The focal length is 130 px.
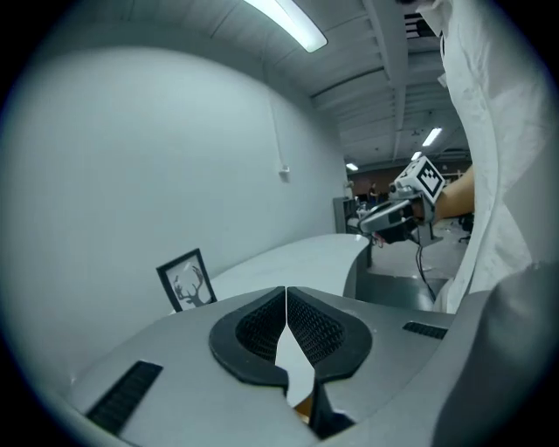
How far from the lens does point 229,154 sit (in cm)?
70.1

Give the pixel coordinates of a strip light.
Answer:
[284, 22]

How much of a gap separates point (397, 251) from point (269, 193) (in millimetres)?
2744

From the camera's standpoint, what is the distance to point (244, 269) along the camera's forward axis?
659 mm

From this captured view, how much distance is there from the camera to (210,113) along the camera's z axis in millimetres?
592

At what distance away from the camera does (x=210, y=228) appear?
628 mm

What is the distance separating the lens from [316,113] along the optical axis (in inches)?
63.62

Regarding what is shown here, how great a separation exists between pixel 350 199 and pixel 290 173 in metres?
1.351

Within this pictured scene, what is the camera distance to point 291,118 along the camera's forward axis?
3.780 feet

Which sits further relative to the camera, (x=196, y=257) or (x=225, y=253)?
(x=225, y=253)

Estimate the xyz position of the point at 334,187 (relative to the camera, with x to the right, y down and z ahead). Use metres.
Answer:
(0.740, -0.517, 1.796)

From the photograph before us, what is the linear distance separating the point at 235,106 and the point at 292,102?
850 millimetres

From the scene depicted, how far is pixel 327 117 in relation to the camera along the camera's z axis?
194.1cm

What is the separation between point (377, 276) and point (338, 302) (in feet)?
6.494

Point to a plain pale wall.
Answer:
(131,157)

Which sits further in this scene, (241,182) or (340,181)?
(340,181)

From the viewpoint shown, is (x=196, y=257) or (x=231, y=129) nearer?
(x=196, y=257)

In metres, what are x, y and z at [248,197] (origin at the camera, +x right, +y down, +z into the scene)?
(-0.212, -0.158, 0.798)

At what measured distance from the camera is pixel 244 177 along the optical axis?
2.561 feet
